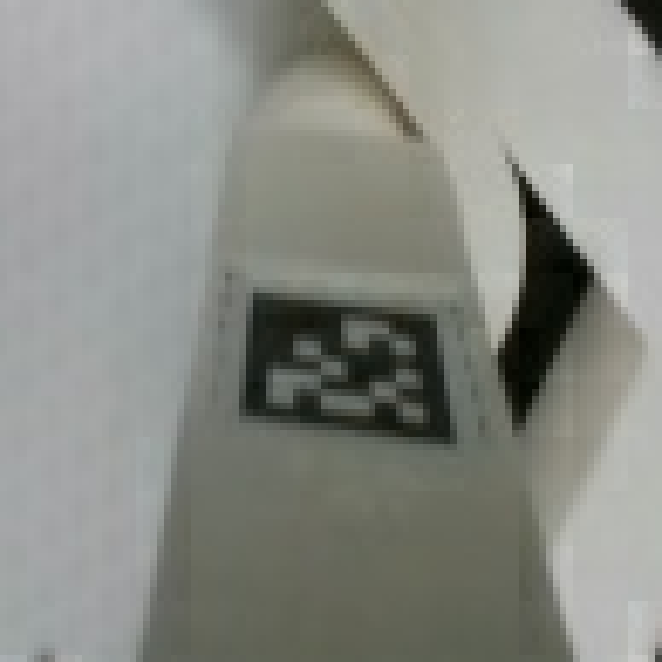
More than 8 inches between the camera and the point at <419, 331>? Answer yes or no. no
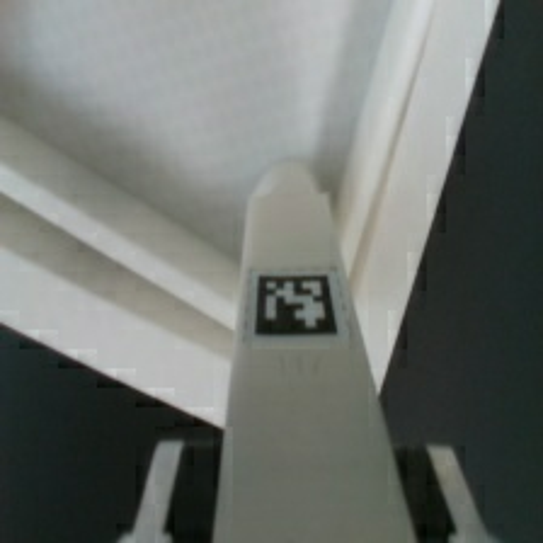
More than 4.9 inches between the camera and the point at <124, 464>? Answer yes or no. yes
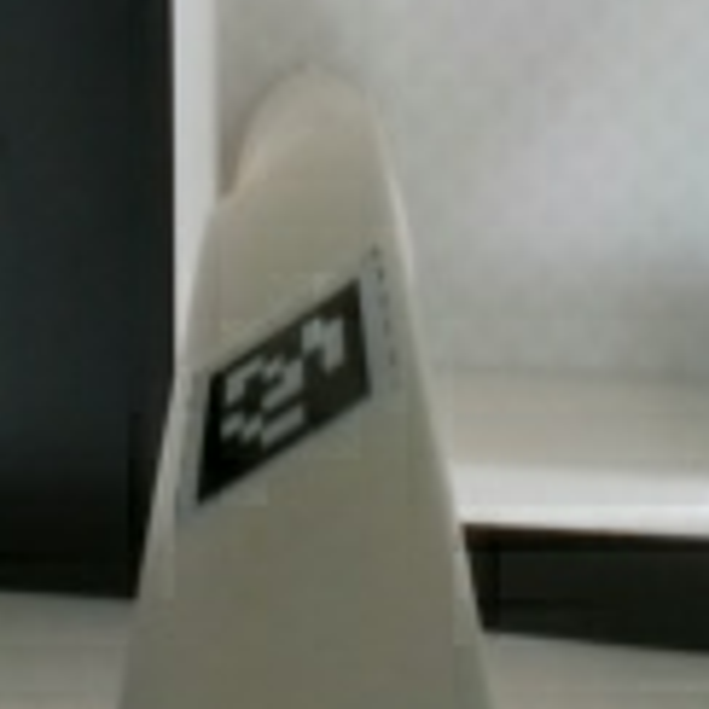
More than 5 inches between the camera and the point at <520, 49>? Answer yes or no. yes
